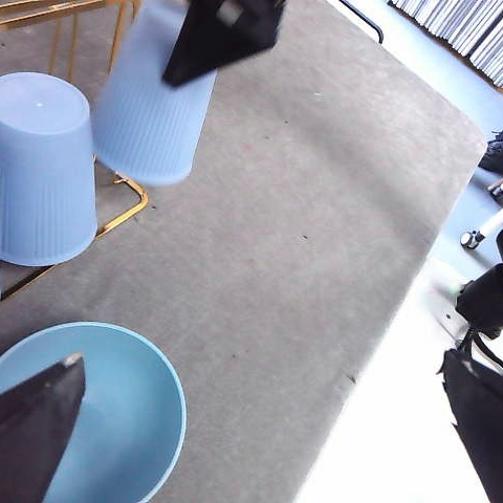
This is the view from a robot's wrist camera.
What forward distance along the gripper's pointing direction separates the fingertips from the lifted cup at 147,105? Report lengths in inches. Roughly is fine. 9 in.
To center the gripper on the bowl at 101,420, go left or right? Left.
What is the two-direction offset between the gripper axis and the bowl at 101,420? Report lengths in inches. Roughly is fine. Left: 4 in and down: 6 in.
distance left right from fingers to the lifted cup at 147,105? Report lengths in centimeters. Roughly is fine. Left: 8 cm.
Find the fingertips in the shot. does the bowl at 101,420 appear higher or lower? Lower.
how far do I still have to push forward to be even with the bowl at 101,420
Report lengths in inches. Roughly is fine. 6 in.
